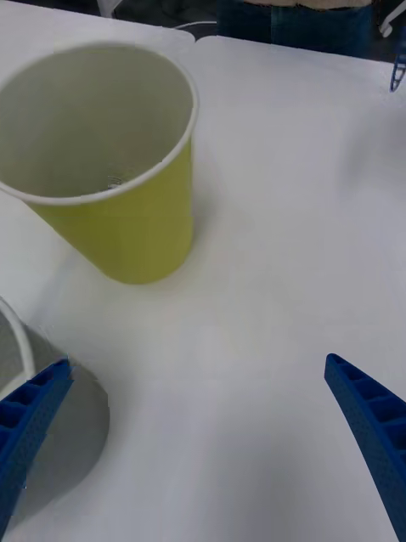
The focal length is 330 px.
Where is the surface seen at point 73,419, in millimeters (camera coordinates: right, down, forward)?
(-113, 129, 288)

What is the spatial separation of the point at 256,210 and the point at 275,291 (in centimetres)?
13.5

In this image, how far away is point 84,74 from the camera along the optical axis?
0.361m

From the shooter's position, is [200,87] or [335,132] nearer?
[335,132]

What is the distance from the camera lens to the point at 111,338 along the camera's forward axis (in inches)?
17.54

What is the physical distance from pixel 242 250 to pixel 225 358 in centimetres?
15.7

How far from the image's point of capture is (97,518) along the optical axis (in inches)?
14.26

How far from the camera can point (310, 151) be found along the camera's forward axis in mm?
553

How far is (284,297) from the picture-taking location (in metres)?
0.452

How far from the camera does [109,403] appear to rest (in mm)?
412

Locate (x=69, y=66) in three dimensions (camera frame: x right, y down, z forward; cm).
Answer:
(-14.2, -21.7, 35.2)

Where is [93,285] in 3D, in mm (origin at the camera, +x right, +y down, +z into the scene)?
(-157, 20, 479)

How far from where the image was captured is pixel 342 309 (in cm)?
44.0

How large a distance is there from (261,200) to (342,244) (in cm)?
13.7

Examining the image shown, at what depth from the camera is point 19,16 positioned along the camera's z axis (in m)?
0.778

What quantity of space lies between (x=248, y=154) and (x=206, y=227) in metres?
0.156

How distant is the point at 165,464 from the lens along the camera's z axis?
0.379m

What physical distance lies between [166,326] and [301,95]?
1.593 ft

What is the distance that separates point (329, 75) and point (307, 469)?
65.6 cm

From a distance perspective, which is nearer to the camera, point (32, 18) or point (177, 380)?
point (177, 380)

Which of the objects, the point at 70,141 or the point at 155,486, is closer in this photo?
the point at 155,486

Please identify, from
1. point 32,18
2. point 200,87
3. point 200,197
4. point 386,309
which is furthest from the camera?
point 32,18

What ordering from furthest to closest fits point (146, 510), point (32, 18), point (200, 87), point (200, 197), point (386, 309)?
1. point (32, 18)
2. point (200, 87)
3. point (200, 197)
4. point (386, 309)
5. point (146, 510)
